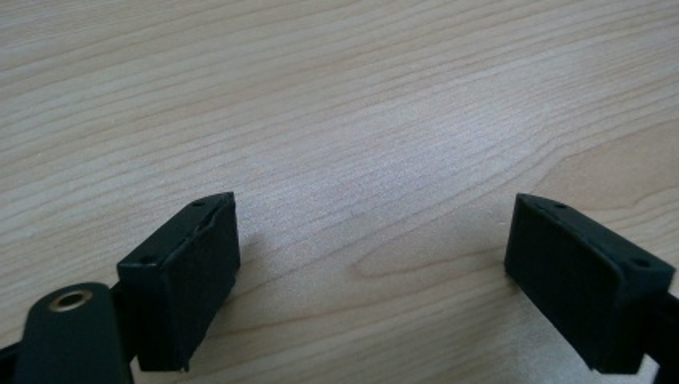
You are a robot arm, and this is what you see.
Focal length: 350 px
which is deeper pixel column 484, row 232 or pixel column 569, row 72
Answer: Pixel column 569, row 72, I'd say.
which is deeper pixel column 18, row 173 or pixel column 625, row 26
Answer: Pixel column 625, row 26, I'd say.
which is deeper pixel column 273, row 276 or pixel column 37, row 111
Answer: Pixel column 37, row 111, I'd say.
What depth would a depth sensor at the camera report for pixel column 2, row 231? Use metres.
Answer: I'd say 0.107m.
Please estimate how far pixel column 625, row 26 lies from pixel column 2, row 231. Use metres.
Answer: 0.243m or so.
